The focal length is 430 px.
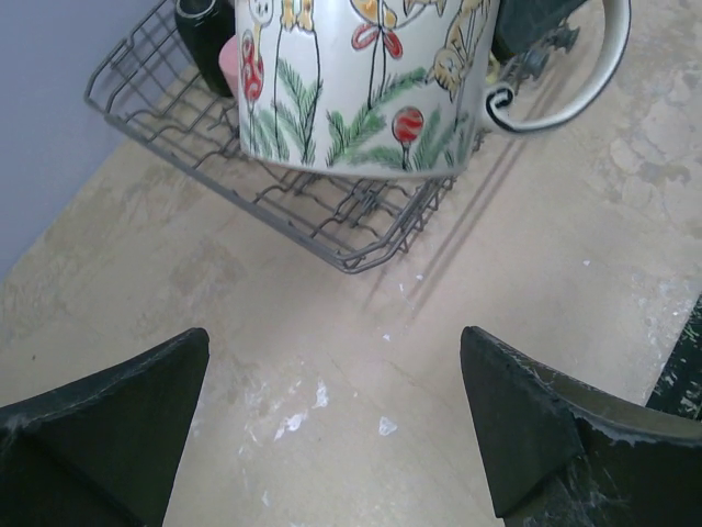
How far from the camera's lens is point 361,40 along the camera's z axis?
13.5 centimetres

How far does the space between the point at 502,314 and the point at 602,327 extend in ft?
0.297

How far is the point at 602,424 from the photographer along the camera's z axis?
0.068m

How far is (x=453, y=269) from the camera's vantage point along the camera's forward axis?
44.4 cm

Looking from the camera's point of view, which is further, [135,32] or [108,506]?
[135,32]

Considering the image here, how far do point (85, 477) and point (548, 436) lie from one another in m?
0.090

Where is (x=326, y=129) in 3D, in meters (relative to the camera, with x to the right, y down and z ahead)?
(-0.010, -0.048, 0.149)

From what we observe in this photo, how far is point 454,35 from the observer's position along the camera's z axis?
0.143 meters

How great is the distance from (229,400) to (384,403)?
16.2 centimetres

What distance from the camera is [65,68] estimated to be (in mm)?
507

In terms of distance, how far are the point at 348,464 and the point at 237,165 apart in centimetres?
37.8

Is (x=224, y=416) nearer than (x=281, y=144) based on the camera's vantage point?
No

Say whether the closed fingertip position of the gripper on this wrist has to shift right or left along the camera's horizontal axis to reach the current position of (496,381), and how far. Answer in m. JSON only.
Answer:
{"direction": "right", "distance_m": 0.045}

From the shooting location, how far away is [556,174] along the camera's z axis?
45.9 centimetres

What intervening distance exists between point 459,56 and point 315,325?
34.2cm

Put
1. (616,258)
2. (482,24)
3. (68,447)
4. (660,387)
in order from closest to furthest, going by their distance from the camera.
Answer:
(68,447)
(482,24)
(660,387)
(616,258)

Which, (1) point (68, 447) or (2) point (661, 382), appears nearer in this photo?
(1) point (68, 447)

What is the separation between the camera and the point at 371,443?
402 mm

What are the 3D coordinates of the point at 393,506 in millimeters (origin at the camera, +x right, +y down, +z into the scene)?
(33, 214, 379)

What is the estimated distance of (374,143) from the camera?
5.91 inches

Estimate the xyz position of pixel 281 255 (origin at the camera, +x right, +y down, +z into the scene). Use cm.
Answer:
(-8.6, -1.4, 48.9)

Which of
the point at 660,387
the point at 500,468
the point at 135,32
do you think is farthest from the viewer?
the point at 135,32

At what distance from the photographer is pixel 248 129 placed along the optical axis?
0.168 m

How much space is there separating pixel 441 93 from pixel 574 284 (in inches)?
13.05

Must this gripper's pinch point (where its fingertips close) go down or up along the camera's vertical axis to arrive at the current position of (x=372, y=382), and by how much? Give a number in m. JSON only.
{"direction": "down", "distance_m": 0.089}

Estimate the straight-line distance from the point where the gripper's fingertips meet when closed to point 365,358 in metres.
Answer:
0.290

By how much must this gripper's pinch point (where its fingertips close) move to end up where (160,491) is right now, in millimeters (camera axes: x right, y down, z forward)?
(-44, 35, -36)
